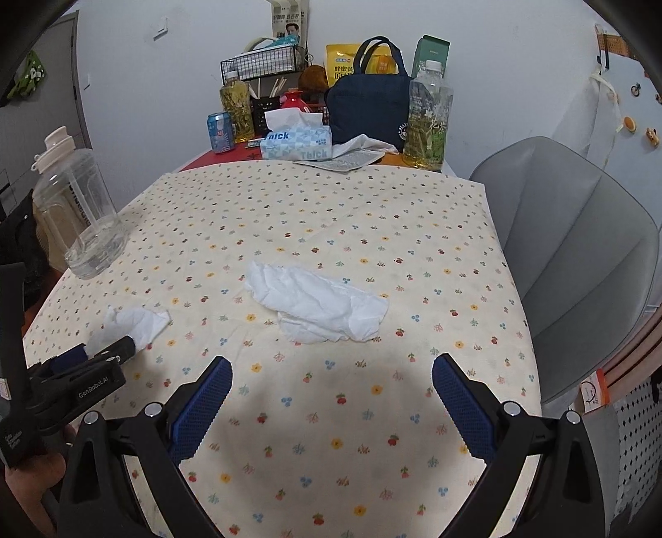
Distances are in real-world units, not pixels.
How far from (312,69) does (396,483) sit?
0.953 meters

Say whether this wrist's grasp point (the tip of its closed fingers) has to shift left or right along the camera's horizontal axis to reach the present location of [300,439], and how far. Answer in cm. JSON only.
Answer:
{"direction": "left", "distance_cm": 2.1}

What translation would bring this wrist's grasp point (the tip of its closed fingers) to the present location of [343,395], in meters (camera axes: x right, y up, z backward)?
(0.008, -0.042, -0.036)

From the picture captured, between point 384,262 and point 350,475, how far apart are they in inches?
7.80

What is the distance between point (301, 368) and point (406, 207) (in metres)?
0.263

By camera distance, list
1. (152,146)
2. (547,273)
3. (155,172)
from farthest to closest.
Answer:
1. (155,172)
2. (152,146)
3. (547,273)

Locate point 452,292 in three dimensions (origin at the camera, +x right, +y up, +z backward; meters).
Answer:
(0.119, -0.009, -0.228)

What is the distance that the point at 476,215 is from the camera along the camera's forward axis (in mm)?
334

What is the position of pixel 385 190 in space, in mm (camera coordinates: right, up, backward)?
(86, 146, -373)

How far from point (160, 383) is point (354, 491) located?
16.9 centimetres

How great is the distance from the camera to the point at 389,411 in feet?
0.512

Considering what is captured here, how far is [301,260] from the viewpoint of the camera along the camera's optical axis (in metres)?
0.259

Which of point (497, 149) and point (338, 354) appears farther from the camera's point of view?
point (497, 149)

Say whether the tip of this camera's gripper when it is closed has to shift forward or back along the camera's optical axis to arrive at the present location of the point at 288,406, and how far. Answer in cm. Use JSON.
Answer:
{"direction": "forward", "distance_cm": 3.1}

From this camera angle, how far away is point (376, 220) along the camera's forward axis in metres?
0.309

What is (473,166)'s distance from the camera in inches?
30.66

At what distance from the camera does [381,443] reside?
0.140 metres

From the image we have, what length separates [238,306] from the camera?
0.720 feet

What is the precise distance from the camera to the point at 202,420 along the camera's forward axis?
7.5 centimetres

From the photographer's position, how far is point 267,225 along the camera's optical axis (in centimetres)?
30.9

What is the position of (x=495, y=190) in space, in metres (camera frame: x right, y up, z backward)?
(0.357, 0.202, -0.440)

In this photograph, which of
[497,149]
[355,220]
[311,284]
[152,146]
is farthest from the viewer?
[152,146]

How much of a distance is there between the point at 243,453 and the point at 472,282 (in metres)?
0.256

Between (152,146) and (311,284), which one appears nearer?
(311,284)

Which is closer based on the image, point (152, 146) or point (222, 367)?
point (222, 367)

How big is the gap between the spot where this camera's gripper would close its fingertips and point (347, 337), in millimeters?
67
